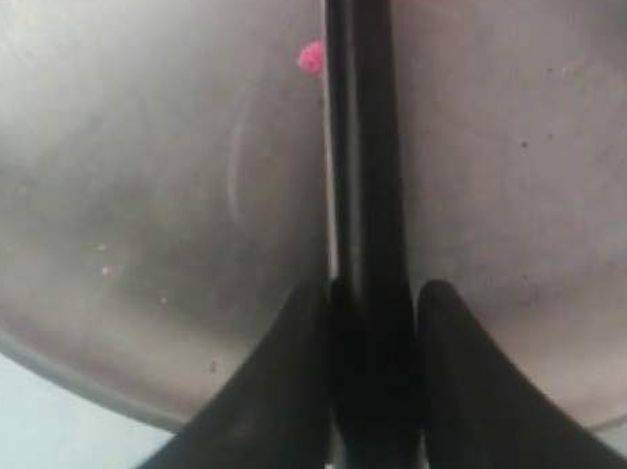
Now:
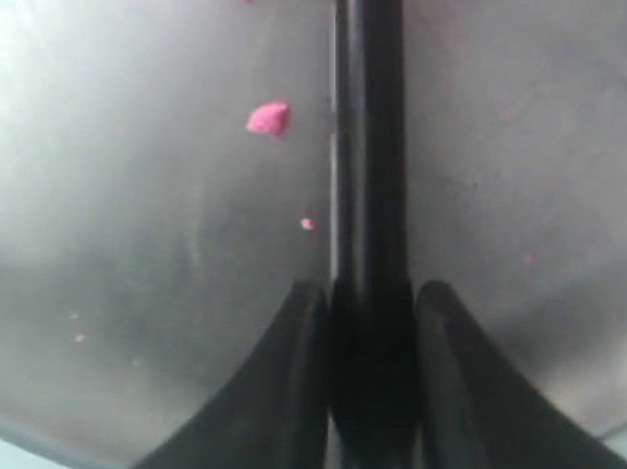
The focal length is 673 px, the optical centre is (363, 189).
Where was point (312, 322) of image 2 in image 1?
on the gripper
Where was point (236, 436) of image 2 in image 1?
on the gripper
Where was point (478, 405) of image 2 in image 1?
on the gripper
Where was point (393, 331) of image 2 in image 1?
on the gripper
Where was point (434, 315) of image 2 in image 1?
on the gripper
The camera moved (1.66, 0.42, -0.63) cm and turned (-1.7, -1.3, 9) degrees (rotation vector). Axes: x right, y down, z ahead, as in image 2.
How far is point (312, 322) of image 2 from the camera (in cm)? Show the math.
Same point in image 1: it moves with the camera, so can't triangulate
Estimated depth ≈ 10.2 cm
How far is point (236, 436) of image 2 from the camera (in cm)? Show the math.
Same point in image 1: it moves with the camera, so can't triangulate
Estimated depth ≈ 7.5 cm
